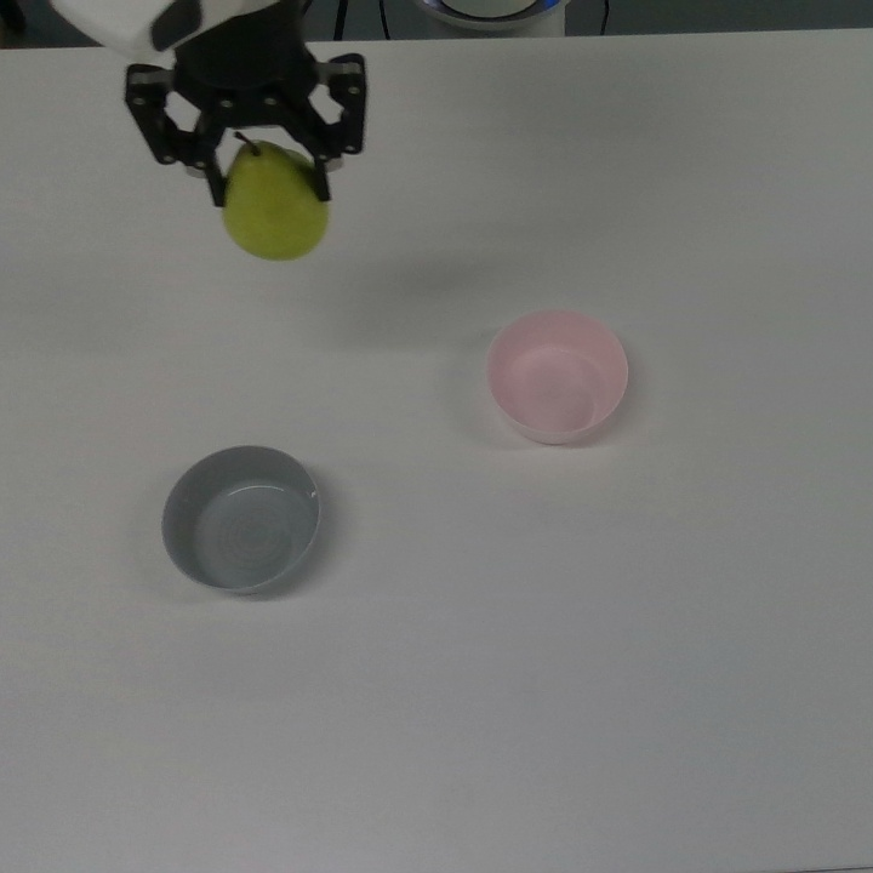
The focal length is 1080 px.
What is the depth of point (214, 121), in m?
0.65
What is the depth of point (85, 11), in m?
0.52
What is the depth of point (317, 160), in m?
0.70
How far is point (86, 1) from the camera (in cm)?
51.8
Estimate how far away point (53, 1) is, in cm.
53.0
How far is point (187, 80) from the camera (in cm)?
62.7
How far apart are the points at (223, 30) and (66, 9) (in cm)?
7.7
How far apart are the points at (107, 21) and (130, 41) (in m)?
0.01
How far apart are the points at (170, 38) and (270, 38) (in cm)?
6.7
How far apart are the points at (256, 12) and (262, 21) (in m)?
0.006
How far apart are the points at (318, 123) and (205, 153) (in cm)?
7.3
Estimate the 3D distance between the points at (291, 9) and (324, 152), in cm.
11.1
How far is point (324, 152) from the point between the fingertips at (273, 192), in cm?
6.2
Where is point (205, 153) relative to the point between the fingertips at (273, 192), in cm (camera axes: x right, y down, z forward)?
-2.7, -1.2, -5.5
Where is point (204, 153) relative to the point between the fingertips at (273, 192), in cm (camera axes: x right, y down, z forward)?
-2.7, -1.2, -5.5
